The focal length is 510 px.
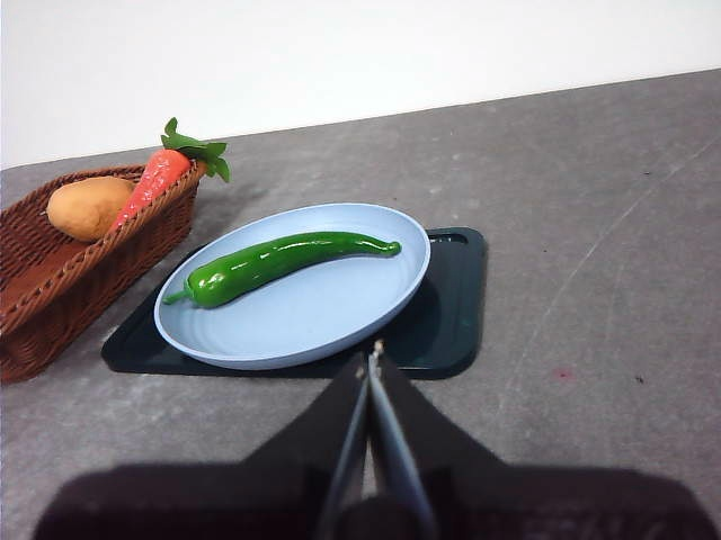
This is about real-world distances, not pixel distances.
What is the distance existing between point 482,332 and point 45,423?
0.283m

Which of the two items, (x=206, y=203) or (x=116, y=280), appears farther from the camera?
(x=206, y=203)

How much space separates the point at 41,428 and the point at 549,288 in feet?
1.114

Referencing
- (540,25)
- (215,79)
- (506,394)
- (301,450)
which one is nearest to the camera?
(301,450)

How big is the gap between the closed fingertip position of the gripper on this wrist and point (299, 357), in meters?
0.178

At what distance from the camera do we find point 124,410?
12.69 inches

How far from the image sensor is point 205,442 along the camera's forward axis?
28.6 centimetres

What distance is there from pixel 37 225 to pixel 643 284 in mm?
553

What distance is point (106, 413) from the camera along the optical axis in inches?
12.69

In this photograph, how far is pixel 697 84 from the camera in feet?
1.935

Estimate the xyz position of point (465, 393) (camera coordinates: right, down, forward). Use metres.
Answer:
(0.053, 0.068, 0.278)

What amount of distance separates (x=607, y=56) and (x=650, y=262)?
16.64 inches

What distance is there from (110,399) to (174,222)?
20.3cm

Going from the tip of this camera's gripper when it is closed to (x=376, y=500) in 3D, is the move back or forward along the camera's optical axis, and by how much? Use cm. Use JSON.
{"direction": "back", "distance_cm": 3.8}

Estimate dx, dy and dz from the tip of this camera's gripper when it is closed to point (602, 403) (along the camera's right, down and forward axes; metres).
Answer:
(0.115, 0.038, 0.132)

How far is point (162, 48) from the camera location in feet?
2.481

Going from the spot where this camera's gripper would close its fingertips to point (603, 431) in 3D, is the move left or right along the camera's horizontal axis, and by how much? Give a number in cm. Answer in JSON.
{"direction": "right", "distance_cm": 11.0}

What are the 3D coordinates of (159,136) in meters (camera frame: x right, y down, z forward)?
(-0.346, -0.217, 0.840)

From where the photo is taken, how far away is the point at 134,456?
0.944ft

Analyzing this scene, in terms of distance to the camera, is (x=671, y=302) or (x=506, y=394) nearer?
(x=506, y=394)

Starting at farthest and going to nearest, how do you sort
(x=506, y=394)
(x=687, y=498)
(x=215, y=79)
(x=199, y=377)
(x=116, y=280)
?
(x=215, y=79)
(x=116, y=280)
(x=199, y=377)
(x=506, y=394)
(x=687, y=498)

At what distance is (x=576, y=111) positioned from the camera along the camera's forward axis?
1.958 feet

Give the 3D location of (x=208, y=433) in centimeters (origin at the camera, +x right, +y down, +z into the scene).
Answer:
(-9.2, 9.5, 29.1)

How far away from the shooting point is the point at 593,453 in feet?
0.767

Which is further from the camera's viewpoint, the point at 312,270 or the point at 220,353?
the point at 312,270

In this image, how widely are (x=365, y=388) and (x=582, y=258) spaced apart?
0.963ft

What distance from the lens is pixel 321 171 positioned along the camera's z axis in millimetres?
607
